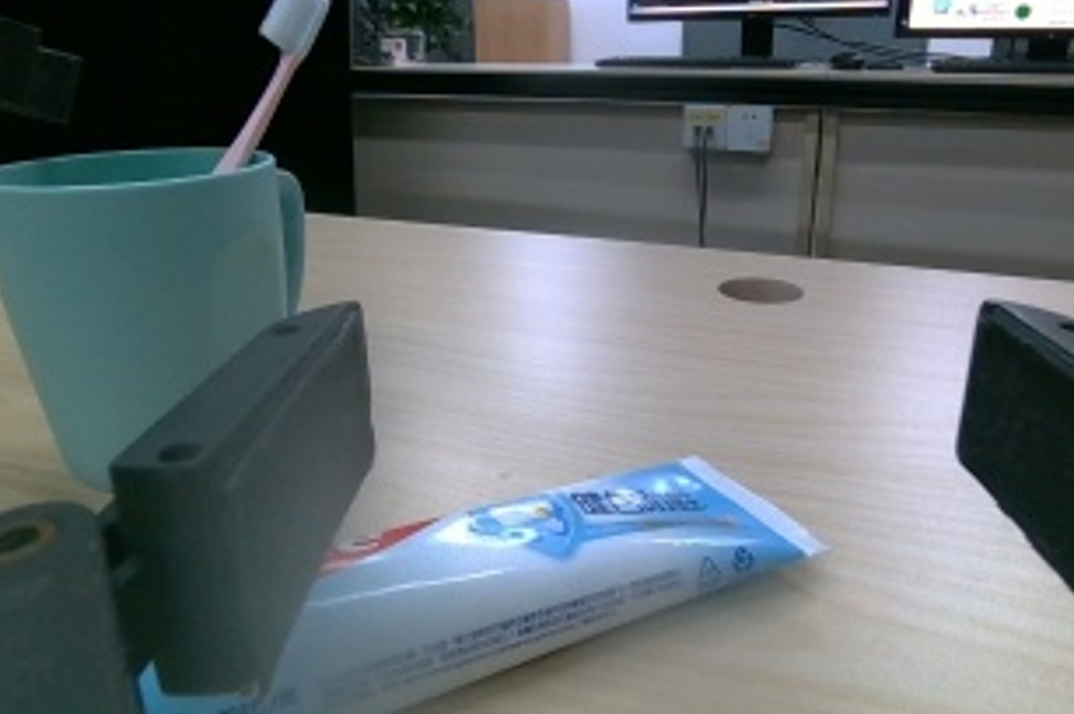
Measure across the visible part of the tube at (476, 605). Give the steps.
Physical size ≈ 3.6 cm
Endpoints: (444, 519), (500, 670)
Size in the image = √((500 − 444)² + (670 − 519)²) = 161 px
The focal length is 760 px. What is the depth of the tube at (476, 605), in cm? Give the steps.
Distance = focal length × physical size ÷ size in the image = 760 × 3.6 ÷ 161 = 17.0 cm
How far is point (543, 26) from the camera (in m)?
2.440
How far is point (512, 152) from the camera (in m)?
1.606
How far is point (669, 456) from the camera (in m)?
0.266
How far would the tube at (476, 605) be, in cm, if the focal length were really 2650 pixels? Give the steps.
Distance = focal length × physical size ÷ size in the image = 2650 × 3.6 ÷ 161 = 59.3 cm
